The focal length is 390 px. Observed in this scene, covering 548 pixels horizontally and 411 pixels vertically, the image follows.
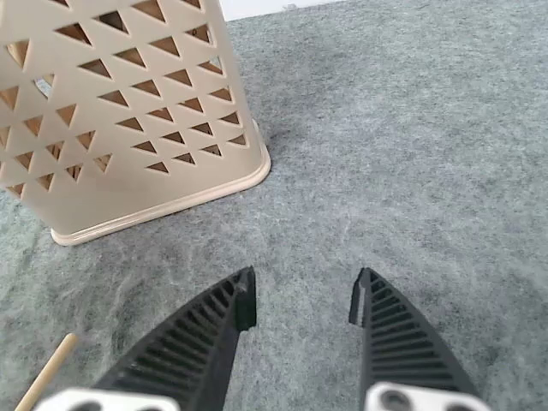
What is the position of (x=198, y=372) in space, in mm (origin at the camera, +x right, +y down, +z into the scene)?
(-19, 38, 88)

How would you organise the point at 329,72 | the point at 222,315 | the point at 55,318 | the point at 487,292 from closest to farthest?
the point at 222,315 → the point at 487,292 → the point at 55,318 → the point at 329,72

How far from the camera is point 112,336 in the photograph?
199 mm

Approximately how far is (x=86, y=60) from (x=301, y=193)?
0.428 feet

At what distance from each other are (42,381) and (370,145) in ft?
0.726

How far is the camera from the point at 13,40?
0.527ft

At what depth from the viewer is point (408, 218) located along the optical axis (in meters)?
0.208

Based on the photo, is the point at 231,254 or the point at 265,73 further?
the point at 265,73

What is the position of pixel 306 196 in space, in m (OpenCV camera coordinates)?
(0.015, -0.006, 0.233)

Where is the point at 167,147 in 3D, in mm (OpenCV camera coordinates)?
(-65, -33, 218)

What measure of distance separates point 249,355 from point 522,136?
0.646 feet

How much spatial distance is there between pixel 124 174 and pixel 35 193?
5.0 cm

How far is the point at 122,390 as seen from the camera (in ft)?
0.261

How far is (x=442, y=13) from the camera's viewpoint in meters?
0.334

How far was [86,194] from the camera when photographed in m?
0.231

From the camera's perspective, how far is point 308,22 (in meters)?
0.365

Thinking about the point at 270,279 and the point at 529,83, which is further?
the point at 529,83

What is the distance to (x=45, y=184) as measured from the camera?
219 mm

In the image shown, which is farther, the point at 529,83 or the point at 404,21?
the point at 404,21

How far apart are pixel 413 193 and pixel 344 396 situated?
11.4 cm

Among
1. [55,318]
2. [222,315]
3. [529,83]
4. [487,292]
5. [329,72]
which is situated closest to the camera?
[222,315]

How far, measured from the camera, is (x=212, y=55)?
190mm

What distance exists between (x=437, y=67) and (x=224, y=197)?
18.3 centimetres
